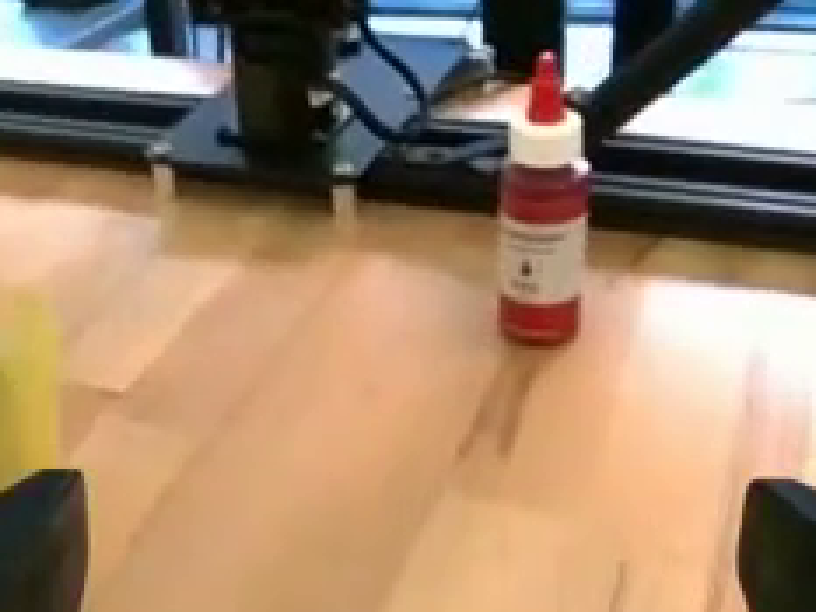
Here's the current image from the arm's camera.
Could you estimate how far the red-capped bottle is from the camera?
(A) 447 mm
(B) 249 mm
A
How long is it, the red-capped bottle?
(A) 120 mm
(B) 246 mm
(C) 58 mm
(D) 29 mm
A
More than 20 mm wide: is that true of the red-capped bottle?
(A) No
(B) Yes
B
